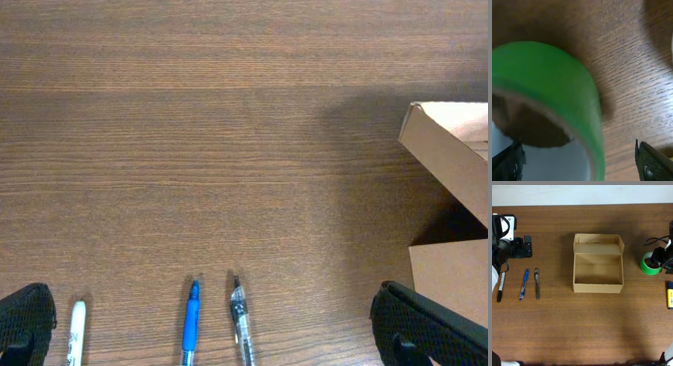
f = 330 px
How far do I need to slide sideways to line up with the white marker seen at 76,325? Use a full sentence.
The arm's lateral step to align the jaws with the white marker seen at 76,325 is 12.0 centimeters left.
What's the distance to the white marker seen at 76,325 from the camera position? Use a full sentence.
The white marker seen at 76,325 is at a depth of 27.6 centimeters.
Where does the white marker seen at 76,325 lie vertically with respect to the gripper's line of approach, according to the wrist camera? Use a full sentence.
The vertical component of the white marker seen at 76,325's offset from the gripper axis, in the wrist image, is 15.7 centimeters down.
